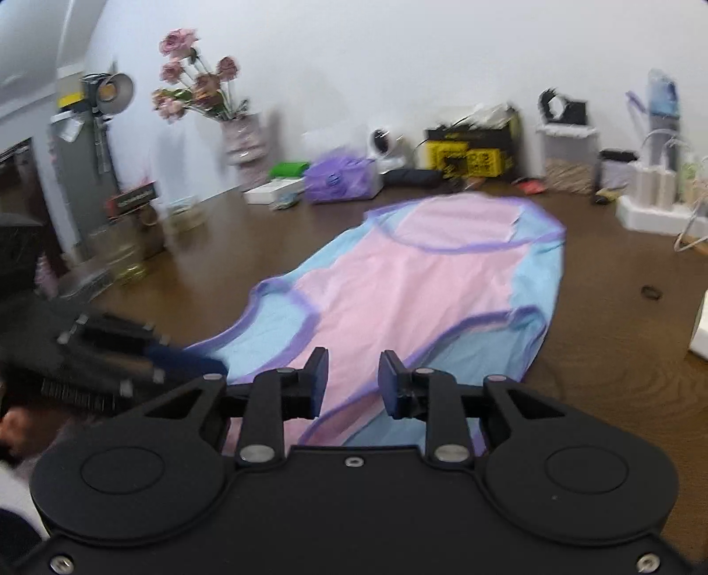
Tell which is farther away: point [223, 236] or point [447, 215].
Point [223, 236]
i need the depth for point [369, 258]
14.8 in
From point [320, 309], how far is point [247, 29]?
40.9 in
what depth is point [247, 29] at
31.4 in
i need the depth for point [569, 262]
11.7 in
